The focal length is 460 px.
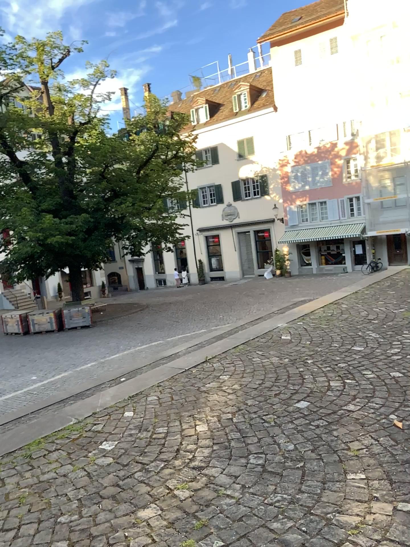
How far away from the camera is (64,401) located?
3701mm

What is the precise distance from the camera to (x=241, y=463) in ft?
8.52

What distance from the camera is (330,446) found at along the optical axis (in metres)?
2.69

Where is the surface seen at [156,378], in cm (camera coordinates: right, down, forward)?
(-45, 103, 426)

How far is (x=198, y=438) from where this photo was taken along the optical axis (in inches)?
117

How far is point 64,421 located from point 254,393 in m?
1.48

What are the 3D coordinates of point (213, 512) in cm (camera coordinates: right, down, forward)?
(5, 118, 220)

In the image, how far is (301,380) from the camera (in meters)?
3.85

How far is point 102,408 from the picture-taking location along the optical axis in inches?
144

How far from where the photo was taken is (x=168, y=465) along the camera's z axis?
8.71ft

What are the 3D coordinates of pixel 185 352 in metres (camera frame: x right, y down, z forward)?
(-0.20, 0.92, 4.96)

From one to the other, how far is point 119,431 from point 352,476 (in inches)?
62.7

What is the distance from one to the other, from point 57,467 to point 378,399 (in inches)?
87.1

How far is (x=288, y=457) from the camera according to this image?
2615 millimetres

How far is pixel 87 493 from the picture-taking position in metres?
2.45
